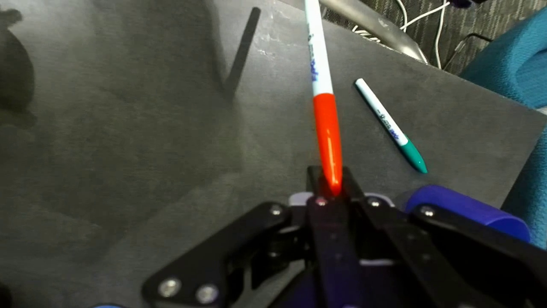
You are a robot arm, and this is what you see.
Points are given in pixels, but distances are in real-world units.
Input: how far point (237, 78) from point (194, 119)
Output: 5.5 centimeters
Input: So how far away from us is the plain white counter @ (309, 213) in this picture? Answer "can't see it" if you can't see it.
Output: can't see it
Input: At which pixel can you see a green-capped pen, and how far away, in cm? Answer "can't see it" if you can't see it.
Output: (391, 125), 33.4 centimeters
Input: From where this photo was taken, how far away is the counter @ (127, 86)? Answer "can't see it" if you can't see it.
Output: 27.0 centimeters
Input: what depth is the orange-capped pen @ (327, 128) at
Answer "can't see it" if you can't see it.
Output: 15.5 centimeters
